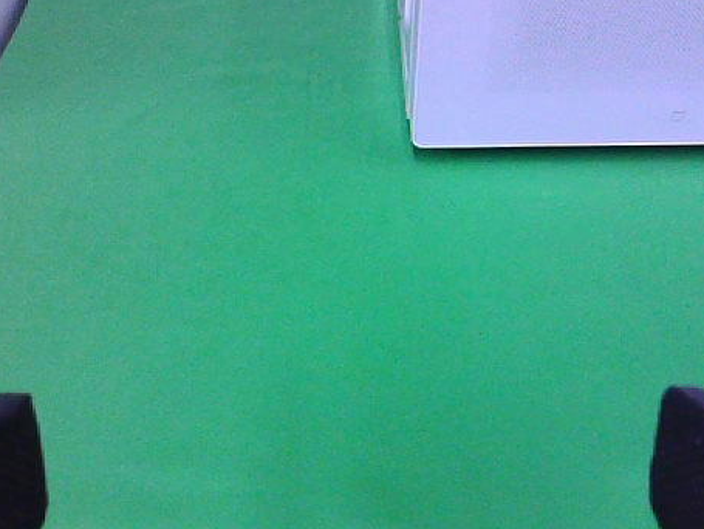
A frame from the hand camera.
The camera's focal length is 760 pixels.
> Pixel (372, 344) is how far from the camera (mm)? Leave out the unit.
443
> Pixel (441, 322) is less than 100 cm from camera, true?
Yep
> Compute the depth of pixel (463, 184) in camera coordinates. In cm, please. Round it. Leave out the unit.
53
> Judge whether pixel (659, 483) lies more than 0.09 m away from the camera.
Yep
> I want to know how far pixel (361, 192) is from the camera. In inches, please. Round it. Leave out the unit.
21
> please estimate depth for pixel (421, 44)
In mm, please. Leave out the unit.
466
